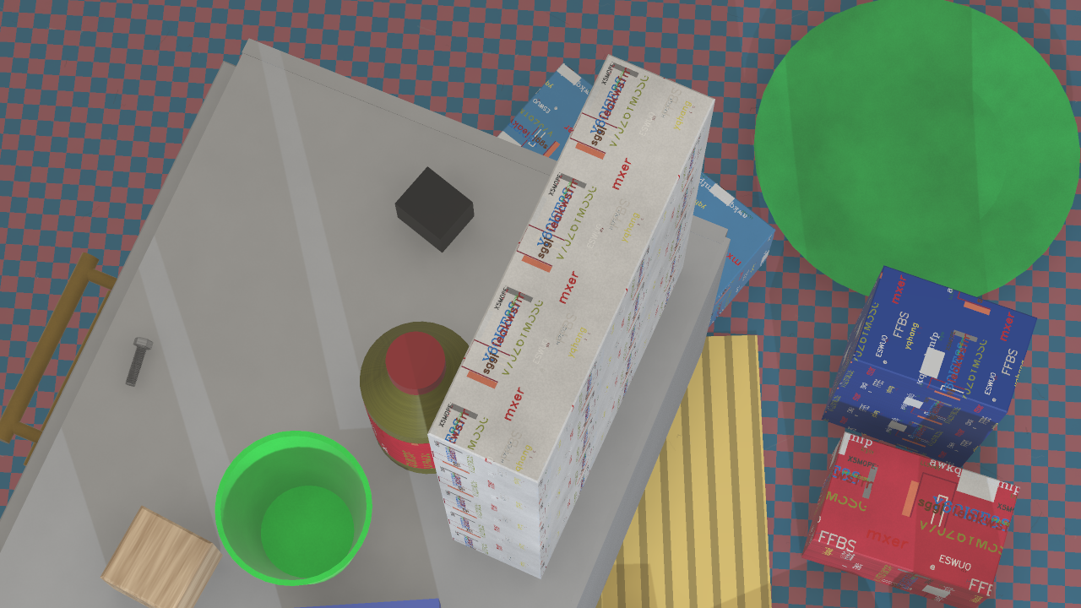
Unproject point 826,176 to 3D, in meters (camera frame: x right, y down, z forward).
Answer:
(0.197, -0.088, 1.631)

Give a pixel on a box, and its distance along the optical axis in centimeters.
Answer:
[571, 317], 105.1 centimeters

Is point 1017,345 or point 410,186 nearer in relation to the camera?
point 410,186

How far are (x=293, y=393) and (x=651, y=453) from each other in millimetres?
245

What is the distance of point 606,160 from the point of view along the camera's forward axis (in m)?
1.071

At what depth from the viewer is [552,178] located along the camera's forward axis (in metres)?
1.069

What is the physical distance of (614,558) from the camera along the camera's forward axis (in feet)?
5.046

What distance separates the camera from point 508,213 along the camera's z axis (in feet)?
4.446

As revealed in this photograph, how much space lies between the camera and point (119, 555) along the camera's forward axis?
4.133 feet

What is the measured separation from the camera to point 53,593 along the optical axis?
4.260 ft

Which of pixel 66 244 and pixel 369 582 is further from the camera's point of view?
pixel 66 244

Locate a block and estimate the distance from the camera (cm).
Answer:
(434, 209), 132.8 cm

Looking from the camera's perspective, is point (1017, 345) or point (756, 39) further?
point (756, 39)

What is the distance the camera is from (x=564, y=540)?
4.282 ft

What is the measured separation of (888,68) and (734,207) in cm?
18.1

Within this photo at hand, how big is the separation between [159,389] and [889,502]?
0.475 meters

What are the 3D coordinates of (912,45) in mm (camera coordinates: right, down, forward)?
(259, -181, 1650)

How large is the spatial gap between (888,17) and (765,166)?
141 mm

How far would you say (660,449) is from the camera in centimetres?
157.5
